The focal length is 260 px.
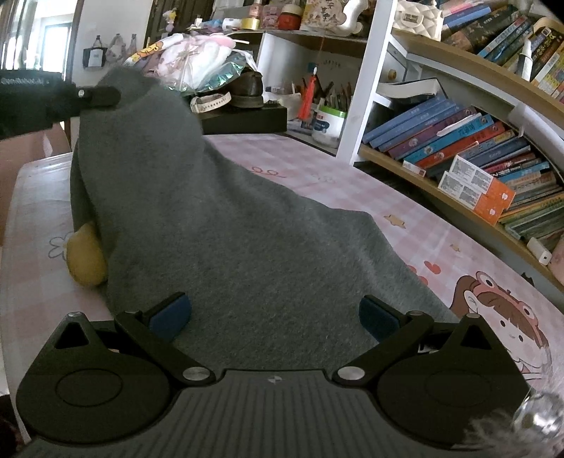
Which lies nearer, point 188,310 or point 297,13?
point 188,310

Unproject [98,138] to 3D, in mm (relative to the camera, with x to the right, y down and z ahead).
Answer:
(-130, -72, 156)

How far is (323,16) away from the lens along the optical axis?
449mm

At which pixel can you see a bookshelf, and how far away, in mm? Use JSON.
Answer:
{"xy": [458, 148], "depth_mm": 428}

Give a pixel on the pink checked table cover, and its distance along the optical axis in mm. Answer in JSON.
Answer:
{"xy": [317, 173], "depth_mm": 440}

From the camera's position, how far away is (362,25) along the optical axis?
17.01 inches

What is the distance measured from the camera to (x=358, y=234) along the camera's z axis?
22.4cm

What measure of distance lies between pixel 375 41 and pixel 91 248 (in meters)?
0.577

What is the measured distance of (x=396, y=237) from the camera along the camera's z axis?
30.8 centimetres

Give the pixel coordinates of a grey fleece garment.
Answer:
[226, 226]

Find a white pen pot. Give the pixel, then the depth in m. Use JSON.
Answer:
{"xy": [328, 123], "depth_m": 0.609}

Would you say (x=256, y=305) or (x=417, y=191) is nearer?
(x=256, y=305)

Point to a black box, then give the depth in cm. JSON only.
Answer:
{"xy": [243, 120], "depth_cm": 56.9}

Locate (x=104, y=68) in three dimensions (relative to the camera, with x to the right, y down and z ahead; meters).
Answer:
(-1.475, -1.451, 1.599)

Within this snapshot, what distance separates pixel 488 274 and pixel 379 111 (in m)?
0.439

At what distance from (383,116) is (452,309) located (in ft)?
1.703

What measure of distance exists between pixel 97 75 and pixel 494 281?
106.13 inches

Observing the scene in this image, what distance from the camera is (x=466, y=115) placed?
39.5 cm

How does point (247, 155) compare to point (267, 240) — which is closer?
point (267, 240)

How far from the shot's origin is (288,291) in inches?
6.09

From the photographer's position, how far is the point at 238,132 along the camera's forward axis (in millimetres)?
571

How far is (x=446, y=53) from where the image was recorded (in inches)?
13.45
